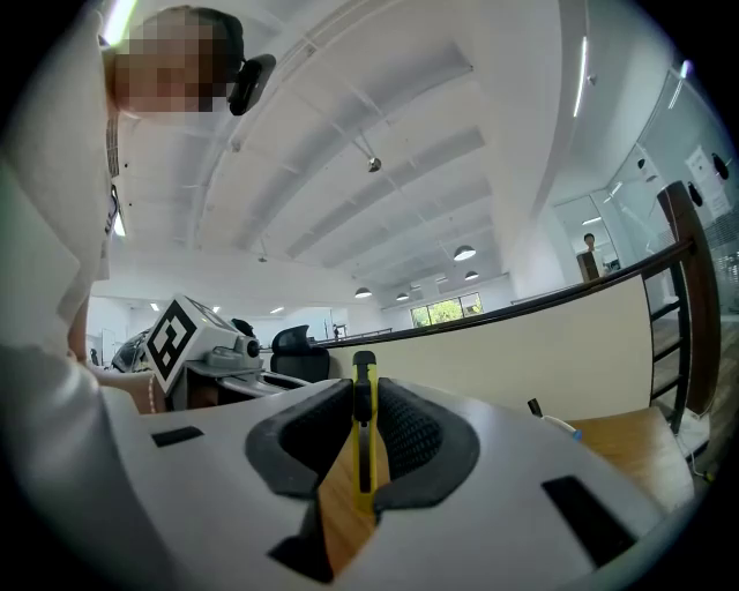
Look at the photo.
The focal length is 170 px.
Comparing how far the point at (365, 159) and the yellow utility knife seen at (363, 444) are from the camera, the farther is the point at (365, 159).
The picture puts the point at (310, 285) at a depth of five hundred fifty-three centimetres.
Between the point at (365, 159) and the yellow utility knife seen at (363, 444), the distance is three hundred thirty-eight centimetres.
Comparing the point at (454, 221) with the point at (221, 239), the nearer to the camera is the point at (221, 239).
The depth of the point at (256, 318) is four hundred eighty-six centimetres.
